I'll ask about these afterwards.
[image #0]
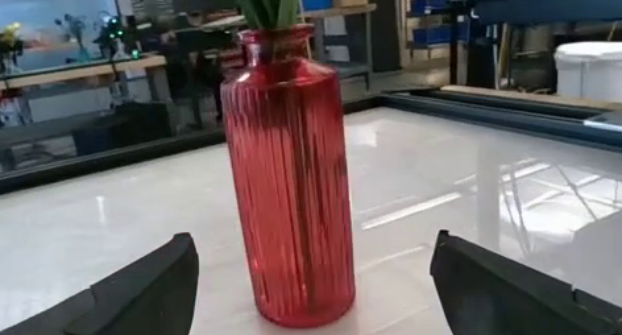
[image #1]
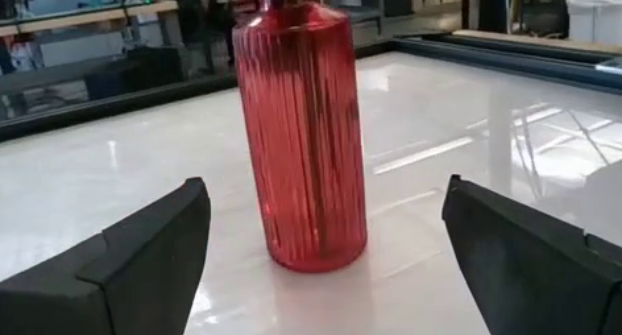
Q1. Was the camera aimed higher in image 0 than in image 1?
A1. yes

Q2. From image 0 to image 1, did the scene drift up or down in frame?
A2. up

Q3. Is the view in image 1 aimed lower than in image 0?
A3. yes

